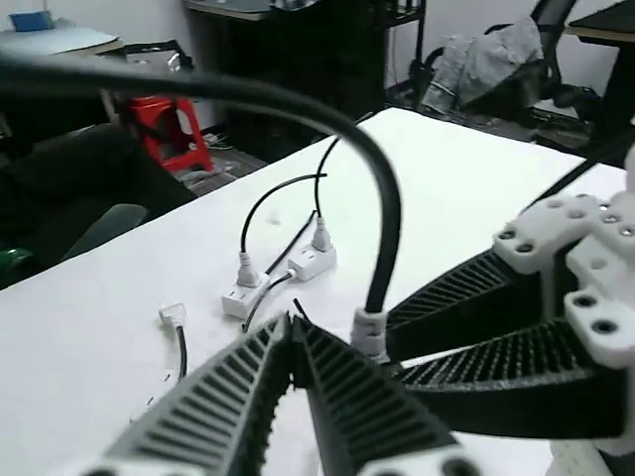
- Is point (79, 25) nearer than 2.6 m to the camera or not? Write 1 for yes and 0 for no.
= 1
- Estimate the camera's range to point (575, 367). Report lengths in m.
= 0.108
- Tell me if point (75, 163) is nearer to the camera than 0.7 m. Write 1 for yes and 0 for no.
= 0
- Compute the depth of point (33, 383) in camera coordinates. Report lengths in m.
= 0.415
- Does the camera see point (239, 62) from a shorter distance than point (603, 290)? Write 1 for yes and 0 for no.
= 0
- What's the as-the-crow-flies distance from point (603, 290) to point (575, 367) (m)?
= 0.025
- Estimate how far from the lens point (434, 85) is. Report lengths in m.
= 2.349
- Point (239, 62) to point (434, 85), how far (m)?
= 1.115
